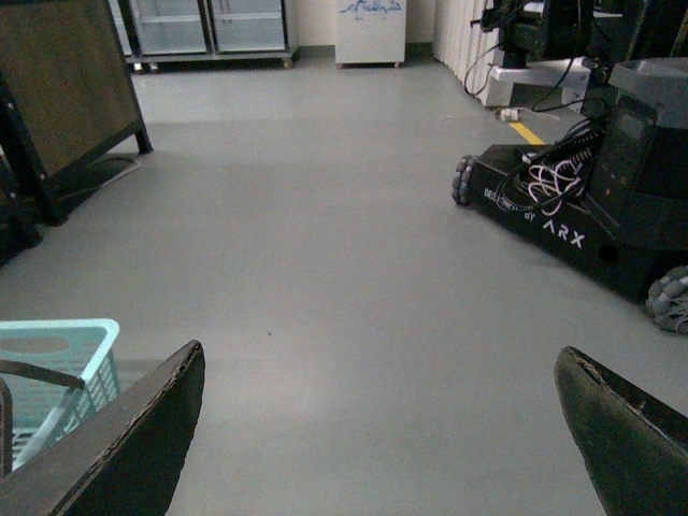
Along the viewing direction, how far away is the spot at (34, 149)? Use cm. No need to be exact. 122 cm
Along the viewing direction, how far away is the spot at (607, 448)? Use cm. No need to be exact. 8 cm
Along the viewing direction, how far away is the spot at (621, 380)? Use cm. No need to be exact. 8 cm
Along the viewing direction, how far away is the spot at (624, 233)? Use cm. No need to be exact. 80 cm
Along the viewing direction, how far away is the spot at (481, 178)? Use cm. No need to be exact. 122 cm
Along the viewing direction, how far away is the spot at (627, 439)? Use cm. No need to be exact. 8 cm
